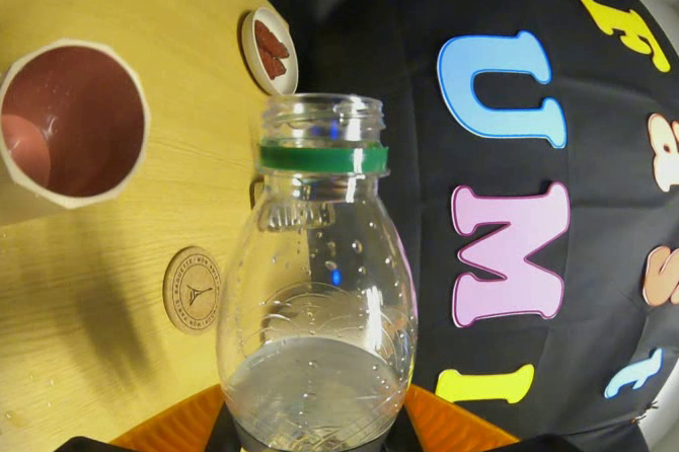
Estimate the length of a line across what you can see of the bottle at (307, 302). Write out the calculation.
Real size ≈ 5.7 cm
Endpoints: (221, 299), (416, 308)
Apparent size = √((416 − 221)² + (308 − 299)²) = 195 px
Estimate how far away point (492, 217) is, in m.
0.634
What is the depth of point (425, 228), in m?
0.677
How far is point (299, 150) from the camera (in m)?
0.076
